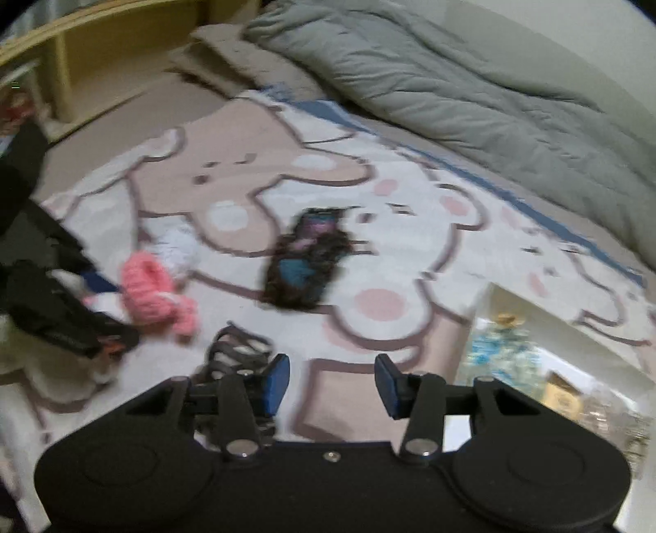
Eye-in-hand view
> How far from pixel 567,335 is the grey duvet at 451,94 (mm)?
600
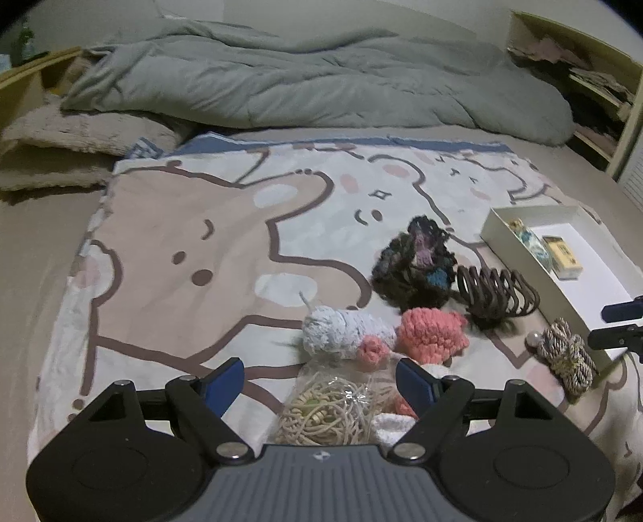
> How far from the dark crocheted scrunchie at 413,260 is the rumpled grey duvet at 321,84 (mm)?
584
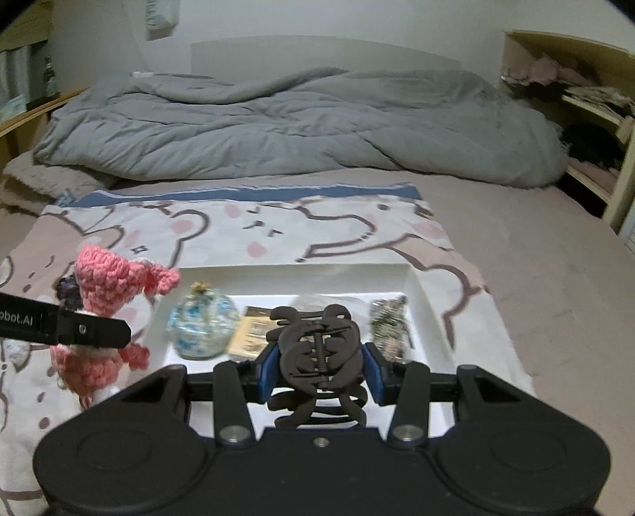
> How far from the cartoon-bear blanket at 278,226 is the white tray at 413,281 (mm)?
272
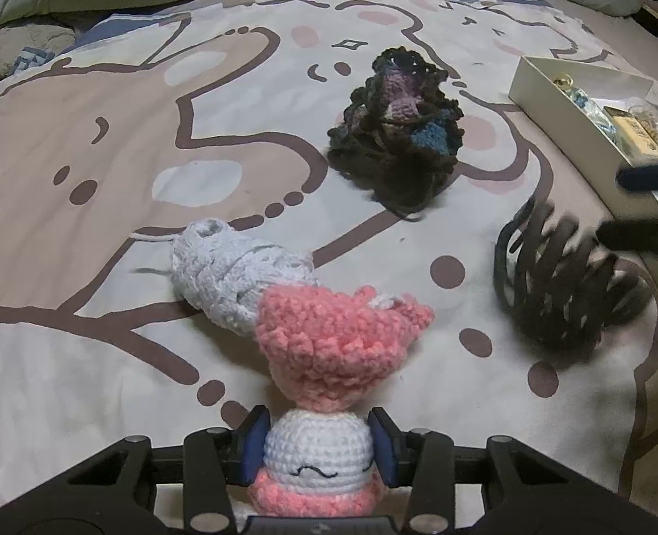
> How far from pixel 229,171 is the printed bear-pattern bedspread at 71,243 (mm)?
122
